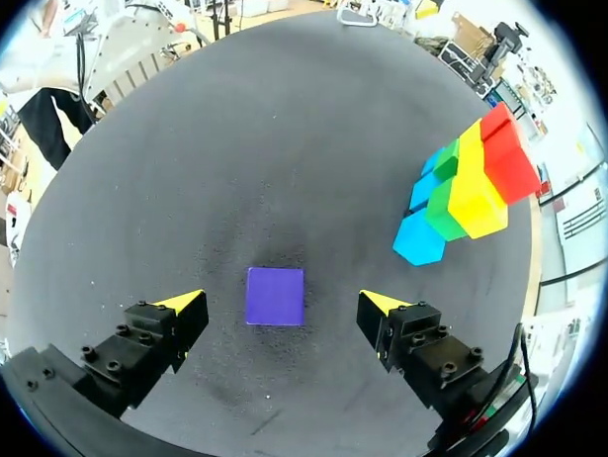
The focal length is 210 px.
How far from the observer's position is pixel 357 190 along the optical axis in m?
0.156

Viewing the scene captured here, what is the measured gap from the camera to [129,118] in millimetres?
138

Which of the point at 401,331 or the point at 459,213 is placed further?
the point at 459,213

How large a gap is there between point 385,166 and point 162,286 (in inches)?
7.76

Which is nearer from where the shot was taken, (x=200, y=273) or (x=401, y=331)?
(x=401, y=331)

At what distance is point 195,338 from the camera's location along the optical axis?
8.2 cm

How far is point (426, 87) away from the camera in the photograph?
0.236m

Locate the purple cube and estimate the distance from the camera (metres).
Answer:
(275,296), 0.097 metres

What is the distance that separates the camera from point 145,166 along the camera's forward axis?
13.0 cm

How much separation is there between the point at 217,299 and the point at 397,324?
104 mm

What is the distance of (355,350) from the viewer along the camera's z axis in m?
0.124

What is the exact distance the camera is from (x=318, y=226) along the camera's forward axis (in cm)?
14.3

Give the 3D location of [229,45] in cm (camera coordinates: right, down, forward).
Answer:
(-9.6, -24.9, 18.9)

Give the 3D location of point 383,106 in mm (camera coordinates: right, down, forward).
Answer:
(91, -135, 193)

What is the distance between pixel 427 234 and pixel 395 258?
0.032 m

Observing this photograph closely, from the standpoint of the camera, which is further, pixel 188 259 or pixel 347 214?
pixel 347 214

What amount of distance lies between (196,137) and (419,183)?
0.196 metres

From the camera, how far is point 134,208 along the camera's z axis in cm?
12.1
